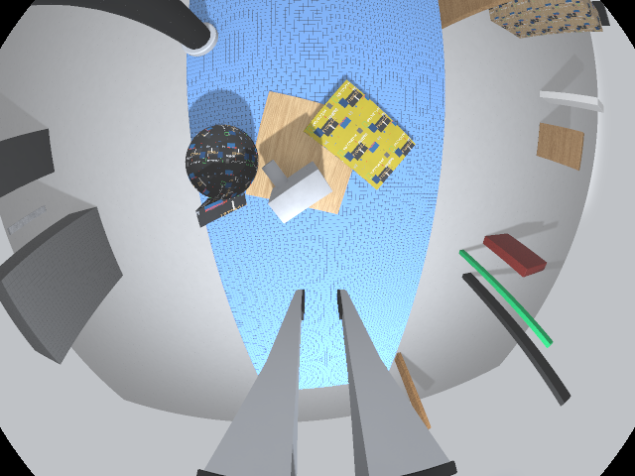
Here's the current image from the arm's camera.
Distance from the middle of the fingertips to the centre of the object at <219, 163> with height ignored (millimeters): 172
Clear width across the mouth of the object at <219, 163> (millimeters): 161
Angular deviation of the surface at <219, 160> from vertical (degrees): 90
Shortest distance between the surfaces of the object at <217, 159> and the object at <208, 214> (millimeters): 9
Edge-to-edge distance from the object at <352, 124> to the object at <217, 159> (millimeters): 114
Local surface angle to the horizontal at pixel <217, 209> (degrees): 52
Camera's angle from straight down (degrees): 28
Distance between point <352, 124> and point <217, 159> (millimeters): 330
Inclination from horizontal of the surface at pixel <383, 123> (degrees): 0
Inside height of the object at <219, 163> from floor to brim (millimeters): 78
